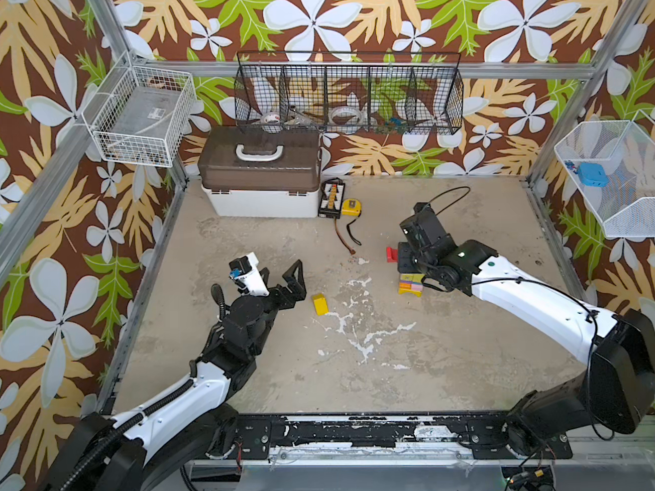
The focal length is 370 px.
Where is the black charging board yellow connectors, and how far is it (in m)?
(331, 196), 1.163 m
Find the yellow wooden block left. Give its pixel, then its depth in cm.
(320, 301), 93.2 cm
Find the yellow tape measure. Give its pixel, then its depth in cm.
(351, 206), 112.9 cm
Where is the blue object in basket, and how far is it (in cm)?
(591, 173), 87.1 cm
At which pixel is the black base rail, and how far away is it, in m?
(342, 437), 0.764 m
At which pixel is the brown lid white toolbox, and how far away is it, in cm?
(252, 172), 97.3 cm
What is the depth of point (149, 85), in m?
0.958
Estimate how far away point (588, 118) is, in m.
1.014
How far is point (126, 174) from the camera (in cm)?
96.0
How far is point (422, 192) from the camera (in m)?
1.194
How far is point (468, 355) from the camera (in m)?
0.867
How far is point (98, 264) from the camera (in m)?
0.839
